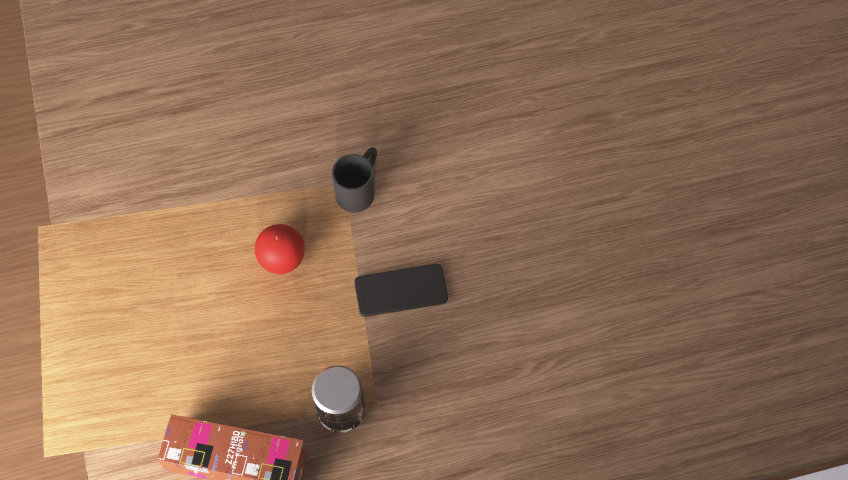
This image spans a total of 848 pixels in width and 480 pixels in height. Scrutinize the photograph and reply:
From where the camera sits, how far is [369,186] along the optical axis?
1896mm

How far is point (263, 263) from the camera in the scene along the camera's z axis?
6.093ft

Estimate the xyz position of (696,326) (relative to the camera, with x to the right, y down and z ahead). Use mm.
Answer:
(434, 138, 1868)

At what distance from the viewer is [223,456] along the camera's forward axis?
67.33 inches

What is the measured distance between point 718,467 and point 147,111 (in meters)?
1.114

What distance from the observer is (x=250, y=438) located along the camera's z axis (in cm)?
172.1

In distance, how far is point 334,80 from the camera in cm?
205.8

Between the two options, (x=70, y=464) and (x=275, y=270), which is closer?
(x=275, y=270)

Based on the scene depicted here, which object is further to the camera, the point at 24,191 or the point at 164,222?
the point at 24,191

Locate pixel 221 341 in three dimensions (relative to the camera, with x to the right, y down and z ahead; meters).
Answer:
(-0.320, 0.161, 1.855)

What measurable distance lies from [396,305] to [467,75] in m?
0.454

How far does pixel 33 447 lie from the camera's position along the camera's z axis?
2.684 metres

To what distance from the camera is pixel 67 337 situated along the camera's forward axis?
1.857 m

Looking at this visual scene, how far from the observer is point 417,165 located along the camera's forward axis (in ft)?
6.522

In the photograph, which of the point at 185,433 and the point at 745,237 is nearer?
the point at 185,433

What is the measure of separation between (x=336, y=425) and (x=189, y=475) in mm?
235

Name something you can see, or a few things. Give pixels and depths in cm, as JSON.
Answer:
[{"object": "mug", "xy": [354, 181], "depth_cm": 197.0}, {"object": "phone", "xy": [400, 290], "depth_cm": 188.3}]

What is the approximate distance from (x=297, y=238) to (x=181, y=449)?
1.230ft
